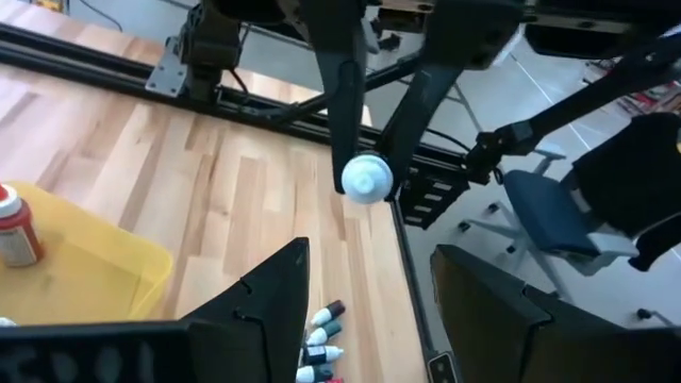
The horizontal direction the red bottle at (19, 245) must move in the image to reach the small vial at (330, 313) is right.
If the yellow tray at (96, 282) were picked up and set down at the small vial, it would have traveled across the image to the right.
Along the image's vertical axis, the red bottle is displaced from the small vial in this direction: up.
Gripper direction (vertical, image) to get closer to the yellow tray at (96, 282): down.
